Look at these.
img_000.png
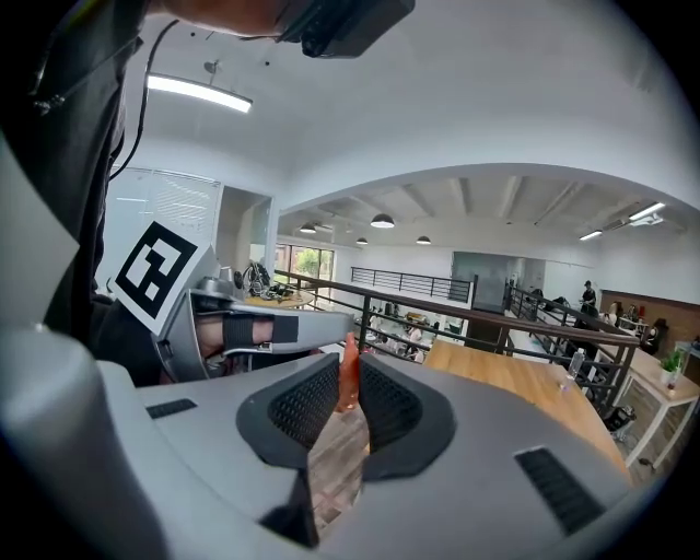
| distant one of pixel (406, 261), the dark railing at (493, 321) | pixel (406, 261) |
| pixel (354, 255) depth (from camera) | 27.5 feet |
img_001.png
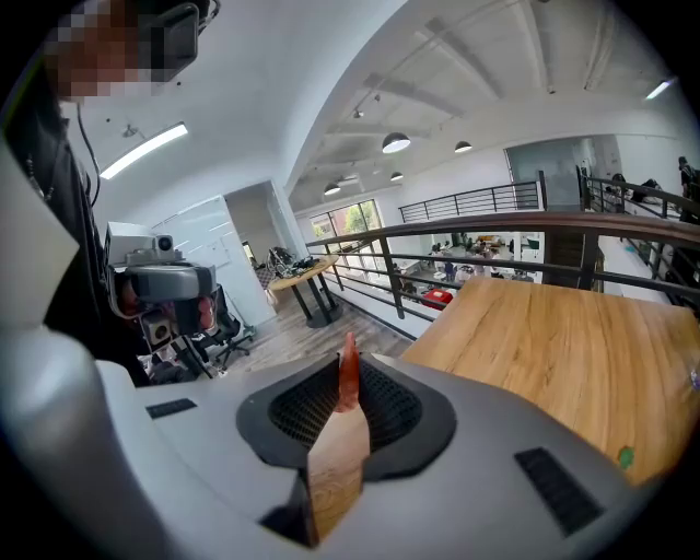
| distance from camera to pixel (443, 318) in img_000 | 20.3 feet |
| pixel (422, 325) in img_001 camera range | 4.4 feet |
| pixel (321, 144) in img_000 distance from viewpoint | 6.8 feet |
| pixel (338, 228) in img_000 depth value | 21.1 feet |
